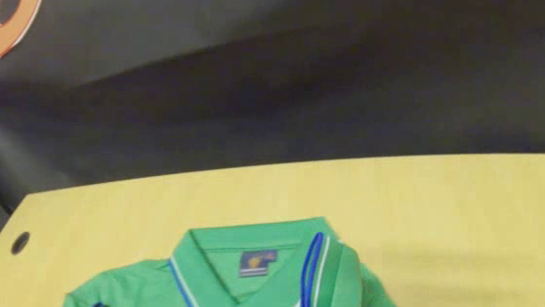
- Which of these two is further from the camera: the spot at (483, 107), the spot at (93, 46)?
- The spot at (93, 46).
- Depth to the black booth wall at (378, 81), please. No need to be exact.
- 13 inches.
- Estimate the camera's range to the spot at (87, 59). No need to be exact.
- 15 inches.
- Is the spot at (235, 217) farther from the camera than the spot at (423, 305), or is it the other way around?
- The spot at (235, 217).
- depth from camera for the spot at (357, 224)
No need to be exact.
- 11 inches.
